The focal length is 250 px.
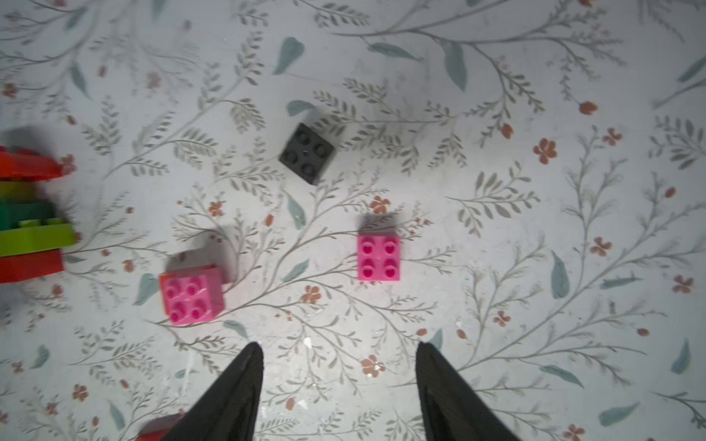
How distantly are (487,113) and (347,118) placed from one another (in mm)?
107

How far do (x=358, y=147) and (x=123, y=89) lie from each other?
0.688ft

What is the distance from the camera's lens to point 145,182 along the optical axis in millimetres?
217

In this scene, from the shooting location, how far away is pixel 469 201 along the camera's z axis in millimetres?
195

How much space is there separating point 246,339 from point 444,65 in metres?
0.27

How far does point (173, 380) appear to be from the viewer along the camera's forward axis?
226mm

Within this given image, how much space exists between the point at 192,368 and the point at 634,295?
36.6cm

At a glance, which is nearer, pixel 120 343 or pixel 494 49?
pixel 494 49

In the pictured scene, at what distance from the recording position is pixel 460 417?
62mm

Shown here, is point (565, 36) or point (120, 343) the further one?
point (120, 343)

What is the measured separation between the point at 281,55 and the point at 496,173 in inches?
7.56

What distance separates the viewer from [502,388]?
20.1 cm

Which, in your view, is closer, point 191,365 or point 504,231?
point 504,231

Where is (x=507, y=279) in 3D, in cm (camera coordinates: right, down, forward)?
(13.1, 4.6, 19.6)

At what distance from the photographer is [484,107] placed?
189 mm

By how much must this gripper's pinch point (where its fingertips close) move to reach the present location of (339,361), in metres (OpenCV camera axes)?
(-0.003, 0.065, 0.117)

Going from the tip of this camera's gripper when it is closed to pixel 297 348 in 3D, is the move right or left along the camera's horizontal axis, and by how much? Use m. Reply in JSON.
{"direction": "left", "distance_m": 0.039}

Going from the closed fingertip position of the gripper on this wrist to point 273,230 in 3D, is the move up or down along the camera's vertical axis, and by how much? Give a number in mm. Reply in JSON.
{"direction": "up", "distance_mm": 39}

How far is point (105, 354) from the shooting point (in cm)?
23.1

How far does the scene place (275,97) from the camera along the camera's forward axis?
0.667ft

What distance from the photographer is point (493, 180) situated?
19.2 centimetres

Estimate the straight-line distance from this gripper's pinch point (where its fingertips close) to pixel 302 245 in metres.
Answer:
0.12

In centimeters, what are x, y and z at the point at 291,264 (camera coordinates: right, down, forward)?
(-4.3, 3.8, 21.1)

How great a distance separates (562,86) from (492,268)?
137mm

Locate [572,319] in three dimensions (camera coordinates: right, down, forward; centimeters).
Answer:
(18.0, 7.5, 19.3)
